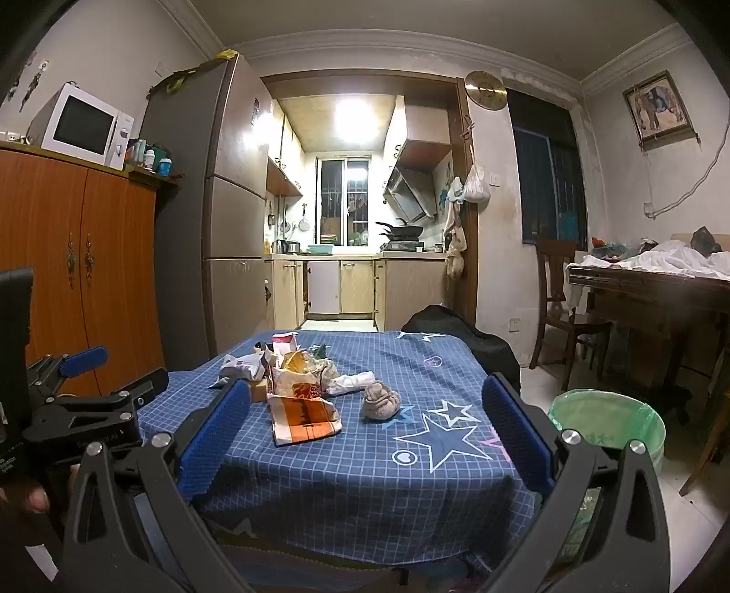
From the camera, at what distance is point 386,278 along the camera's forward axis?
79.15 inches

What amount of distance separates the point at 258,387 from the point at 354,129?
3.33m

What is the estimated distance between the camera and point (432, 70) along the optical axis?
1531 millimetres

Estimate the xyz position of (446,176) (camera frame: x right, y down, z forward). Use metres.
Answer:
(0.677, -1.085, 2.169)

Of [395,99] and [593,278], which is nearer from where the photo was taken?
[593,278]

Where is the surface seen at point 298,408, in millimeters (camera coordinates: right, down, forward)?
(-102, 155, 382)

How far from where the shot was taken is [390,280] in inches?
79.31

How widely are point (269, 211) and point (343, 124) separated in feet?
5.03

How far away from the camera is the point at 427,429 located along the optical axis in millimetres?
339

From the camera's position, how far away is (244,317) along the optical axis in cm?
137.0

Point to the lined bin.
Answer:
(606,423)

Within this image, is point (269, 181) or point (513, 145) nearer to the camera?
point (513, 145)

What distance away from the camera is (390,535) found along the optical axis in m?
0.26

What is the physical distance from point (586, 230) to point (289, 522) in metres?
2.73

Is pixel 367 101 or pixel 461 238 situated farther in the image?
pixel 367 101

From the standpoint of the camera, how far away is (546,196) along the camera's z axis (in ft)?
5.79

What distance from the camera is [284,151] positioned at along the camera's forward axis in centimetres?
258.0

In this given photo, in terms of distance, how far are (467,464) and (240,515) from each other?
0.33 meters
